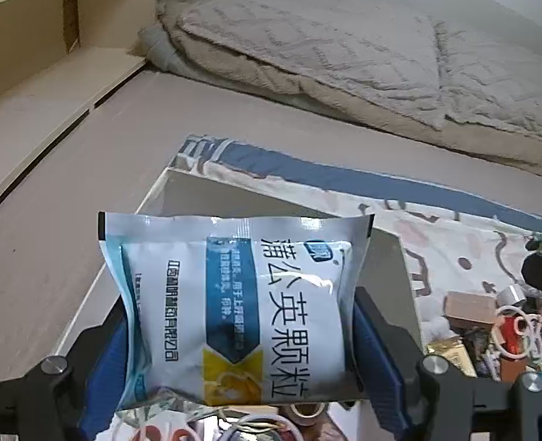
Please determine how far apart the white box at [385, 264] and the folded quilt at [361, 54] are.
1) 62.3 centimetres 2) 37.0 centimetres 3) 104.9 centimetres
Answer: 1)
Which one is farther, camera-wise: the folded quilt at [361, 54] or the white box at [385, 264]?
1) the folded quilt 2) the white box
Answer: 1)
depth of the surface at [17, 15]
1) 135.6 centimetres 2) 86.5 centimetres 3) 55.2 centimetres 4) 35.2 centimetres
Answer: 3)
